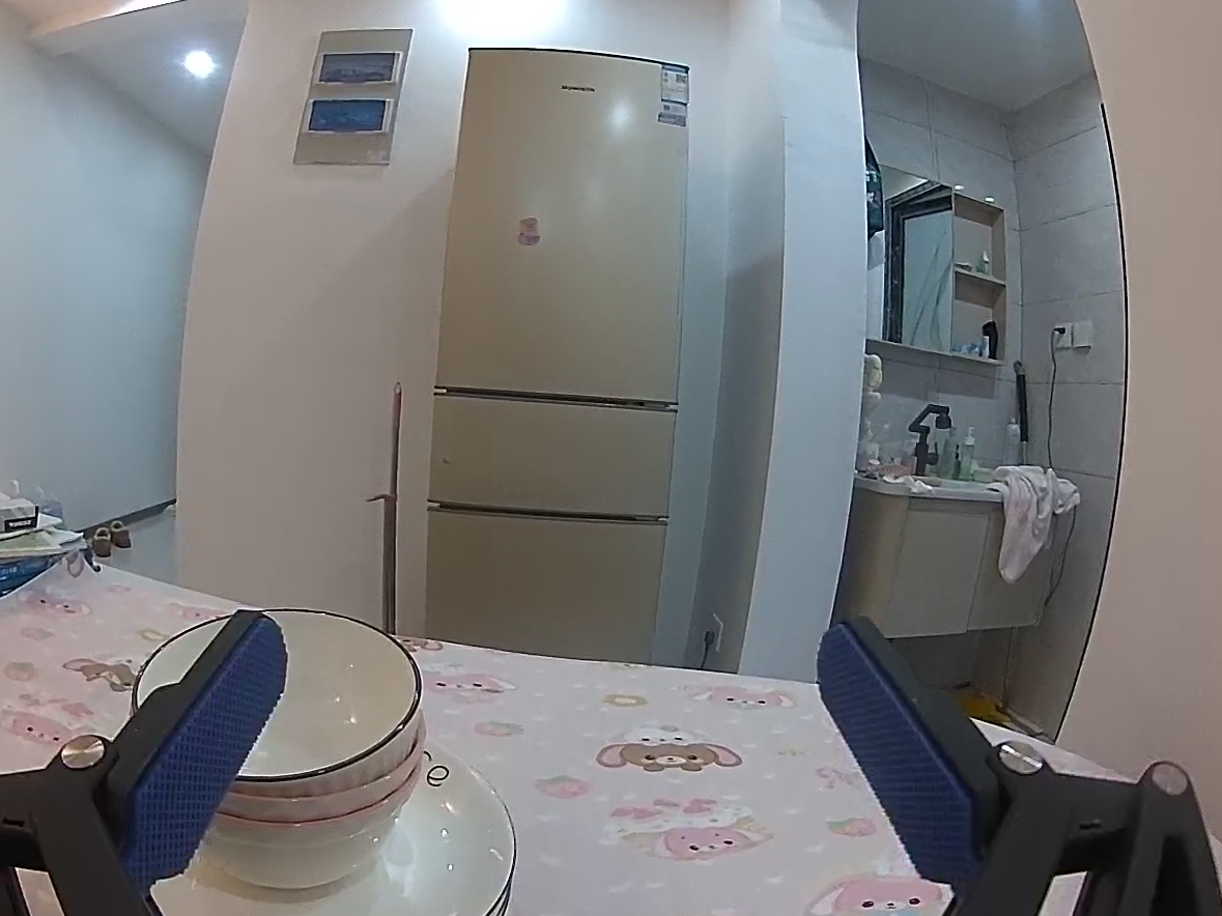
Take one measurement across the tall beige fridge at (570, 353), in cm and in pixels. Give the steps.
Actual size ≈ 51.0 cm
Opposite edges: (439, 344), (678, 361)
Size in the image = √((678 - 439)² + (361 - 344)²) = 240 px
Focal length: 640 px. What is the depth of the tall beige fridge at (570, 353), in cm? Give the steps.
Depth = focal length · actual size / size in the image = 640 · 51.0 / 240 = 136.0 cm
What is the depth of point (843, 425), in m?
1.44
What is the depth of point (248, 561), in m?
1.82
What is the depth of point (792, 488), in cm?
144.2
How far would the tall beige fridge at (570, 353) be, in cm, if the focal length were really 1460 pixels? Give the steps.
Depth = focal length · actual size / size in the image = 1460 · 51.0 / 240 = 310.2 cm
